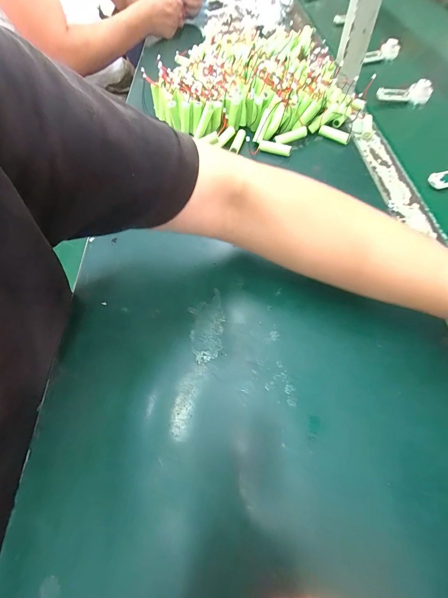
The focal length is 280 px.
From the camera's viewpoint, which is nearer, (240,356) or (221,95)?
(240,356)

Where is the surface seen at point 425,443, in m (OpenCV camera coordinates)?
(0.167, 0.119, 0.230)

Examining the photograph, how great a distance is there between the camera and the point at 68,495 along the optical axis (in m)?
0.222

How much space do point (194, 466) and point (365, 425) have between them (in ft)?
0.489

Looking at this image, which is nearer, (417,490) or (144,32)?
(417,490)

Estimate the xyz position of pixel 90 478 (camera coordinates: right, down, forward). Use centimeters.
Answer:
(-10.9, 14.7, 22.8)

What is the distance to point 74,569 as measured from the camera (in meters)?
0.200

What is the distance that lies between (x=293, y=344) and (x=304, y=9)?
128.8 cm

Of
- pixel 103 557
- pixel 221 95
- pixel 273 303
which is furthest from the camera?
pixel 221 95

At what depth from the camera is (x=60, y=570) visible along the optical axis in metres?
0.199

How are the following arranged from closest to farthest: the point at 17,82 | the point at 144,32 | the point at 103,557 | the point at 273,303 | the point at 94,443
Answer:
the point at 17,82 < the point at 103,557 < the point at 94,443 < the point at 273,303 < the point at 144,32

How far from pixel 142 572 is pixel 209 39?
0.922 meters

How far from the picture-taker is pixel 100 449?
238 mm

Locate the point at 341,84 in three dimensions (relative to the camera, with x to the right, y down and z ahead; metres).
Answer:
(0.208, -0.377, 0.490)

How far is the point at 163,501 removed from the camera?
0.221 meters

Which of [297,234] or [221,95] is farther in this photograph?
[221,95]

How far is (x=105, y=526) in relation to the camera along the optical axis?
213 millimetres

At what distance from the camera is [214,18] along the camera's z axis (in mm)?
781

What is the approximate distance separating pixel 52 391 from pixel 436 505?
32.9 centimetres

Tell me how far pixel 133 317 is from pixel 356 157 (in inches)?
15.94

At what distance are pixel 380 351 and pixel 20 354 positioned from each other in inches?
13.04

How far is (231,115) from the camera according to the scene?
45.7cm

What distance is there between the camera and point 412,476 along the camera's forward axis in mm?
216
